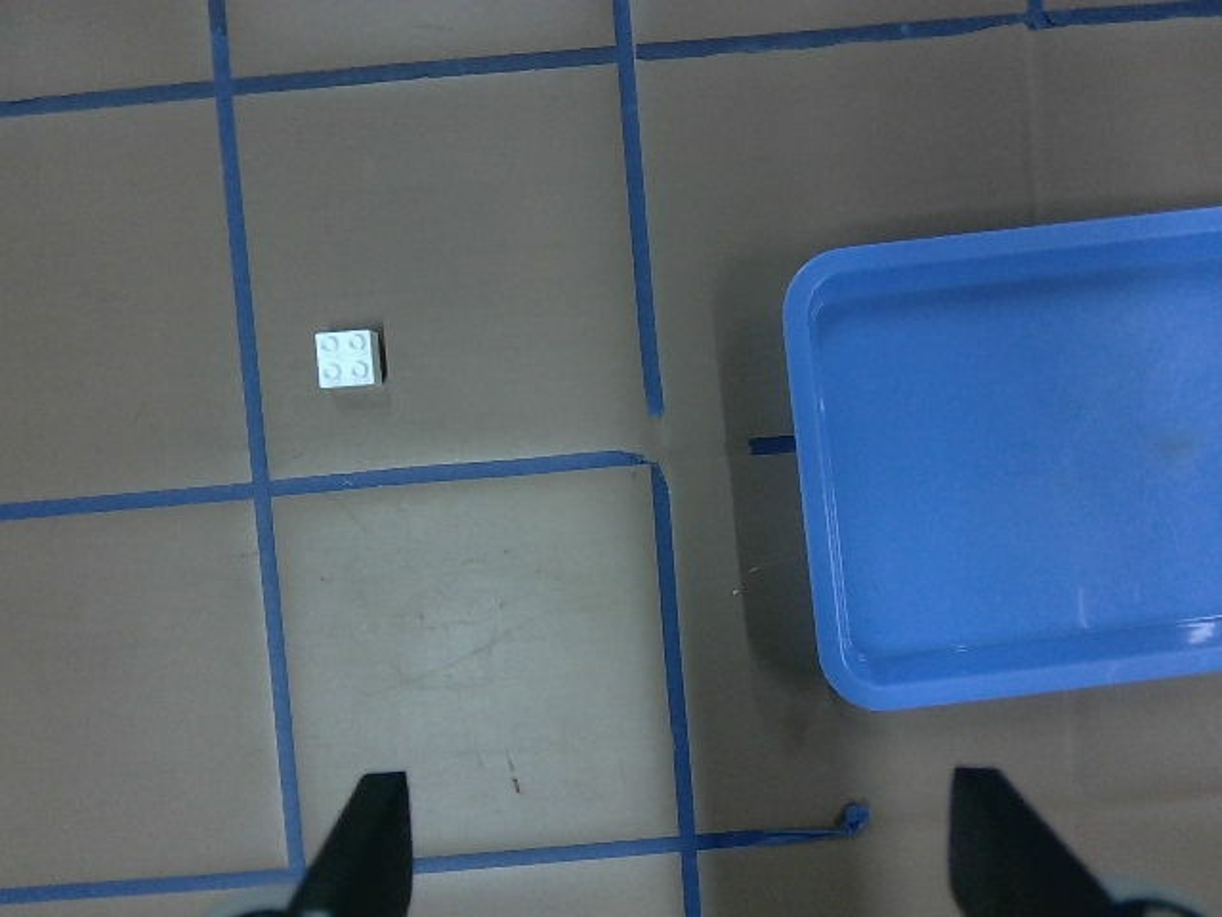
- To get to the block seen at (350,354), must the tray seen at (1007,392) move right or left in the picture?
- Left
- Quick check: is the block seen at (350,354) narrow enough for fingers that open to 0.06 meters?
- Yes
